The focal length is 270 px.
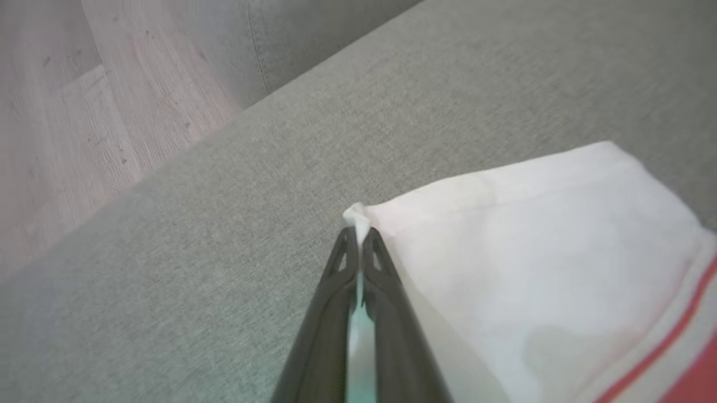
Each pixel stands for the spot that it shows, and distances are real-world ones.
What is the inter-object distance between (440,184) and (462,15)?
123mm

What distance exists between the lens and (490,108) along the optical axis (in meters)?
0.138

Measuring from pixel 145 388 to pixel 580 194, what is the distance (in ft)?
0.685

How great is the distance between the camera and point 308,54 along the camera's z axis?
275 millimetres

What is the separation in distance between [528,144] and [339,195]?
0.305 ft

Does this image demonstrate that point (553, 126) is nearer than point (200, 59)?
Yes

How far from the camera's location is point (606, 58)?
138 mm

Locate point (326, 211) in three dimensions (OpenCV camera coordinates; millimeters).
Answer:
(-15, -1, 131)

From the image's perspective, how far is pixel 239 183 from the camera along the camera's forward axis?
146 mm

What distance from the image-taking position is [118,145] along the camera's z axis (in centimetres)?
61.0

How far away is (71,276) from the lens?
14.4cm

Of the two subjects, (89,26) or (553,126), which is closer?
(553,126)

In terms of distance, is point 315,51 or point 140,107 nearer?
point 315,51

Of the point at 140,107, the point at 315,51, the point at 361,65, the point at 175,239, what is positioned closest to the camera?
the point at 175,239

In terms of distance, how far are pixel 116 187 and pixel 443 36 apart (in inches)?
28.06

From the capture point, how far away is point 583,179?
0.119 m

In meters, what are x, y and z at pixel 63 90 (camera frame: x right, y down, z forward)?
(-0.772, -0.322, 0.671)

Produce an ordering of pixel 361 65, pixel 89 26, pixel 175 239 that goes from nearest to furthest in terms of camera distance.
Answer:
pixel 175 239 < pixel 361 65 < pixel 89 26

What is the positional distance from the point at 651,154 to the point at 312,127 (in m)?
0.164

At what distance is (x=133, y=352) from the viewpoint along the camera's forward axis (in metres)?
0.122

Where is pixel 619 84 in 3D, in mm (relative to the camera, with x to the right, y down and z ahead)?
(133, -65, 132)

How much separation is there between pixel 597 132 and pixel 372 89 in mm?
114

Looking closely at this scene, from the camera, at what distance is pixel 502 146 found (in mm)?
129
